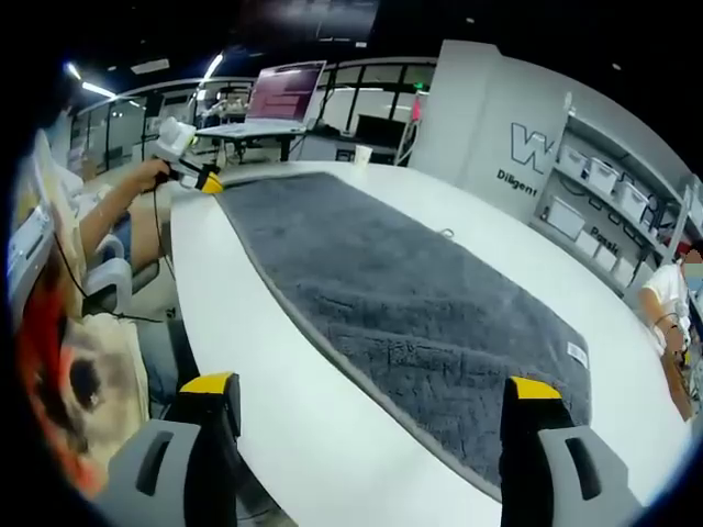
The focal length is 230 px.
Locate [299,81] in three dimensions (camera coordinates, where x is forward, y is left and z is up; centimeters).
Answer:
(53.7, 21.0, 61.6)

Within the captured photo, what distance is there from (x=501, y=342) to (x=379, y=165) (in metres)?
1.040

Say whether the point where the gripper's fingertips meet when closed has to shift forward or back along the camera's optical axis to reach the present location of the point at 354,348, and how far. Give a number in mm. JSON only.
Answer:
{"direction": "forward", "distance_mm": 59}

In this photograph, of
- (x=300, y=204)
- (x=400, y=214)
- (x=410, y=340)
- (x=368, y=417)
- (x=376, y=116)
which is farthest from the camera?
(x=376, y=116)

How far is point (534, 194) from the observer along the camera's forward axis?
77.90 inches

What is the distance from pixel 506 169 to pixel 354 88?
3514 millimetres

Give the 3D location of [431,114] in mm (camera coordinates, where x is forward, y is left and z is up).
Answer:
(2318, -825, 1969)

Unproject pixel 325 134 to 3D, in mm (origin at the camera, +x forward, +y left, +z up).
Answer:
(2387, 463, 1648)

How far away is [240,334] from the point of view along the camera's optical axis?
0.172 m

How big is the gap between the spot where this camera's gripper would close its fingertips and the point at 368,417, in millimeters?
50

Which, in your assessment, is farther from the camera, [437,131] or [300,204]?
[437,131]

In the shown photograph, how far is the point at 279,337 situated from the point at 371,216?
29.6 centimetres

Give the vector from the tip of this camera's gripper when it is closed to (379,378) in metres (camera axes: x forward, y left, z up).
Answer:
(0.041, 0.000, -0.027)

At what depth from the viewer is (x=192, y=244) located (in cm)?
25.0

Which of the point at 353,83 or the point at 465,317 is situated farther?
the point at 353,83

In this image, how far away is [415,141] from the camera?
2563mm

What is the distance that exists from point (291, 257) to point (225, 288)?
9.0 centimetres

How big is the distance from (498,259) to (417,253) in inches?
8.69

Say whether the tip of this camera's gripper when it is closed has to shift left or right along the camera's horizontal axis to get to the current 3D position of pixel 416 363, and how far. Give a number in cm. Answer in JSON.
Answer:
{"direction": "right", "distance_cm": 3.3}

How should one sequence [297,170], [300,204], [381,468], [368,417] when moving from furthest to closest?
[297,170] → [300,204] → [368,417] → [381,468]

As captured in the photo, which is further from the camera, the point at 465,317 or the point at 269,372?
the point at 465,317

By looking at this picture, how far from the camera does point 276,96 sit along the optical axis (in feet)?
1.937

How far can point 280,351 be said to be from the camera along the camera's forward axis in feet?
0.557

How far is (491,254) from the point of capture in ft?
1.457

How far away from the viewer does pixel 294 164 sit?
0.737 meters

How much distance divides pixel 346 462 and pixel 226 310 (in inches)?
6.43

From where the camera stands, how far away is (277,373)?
15.3 centimetres
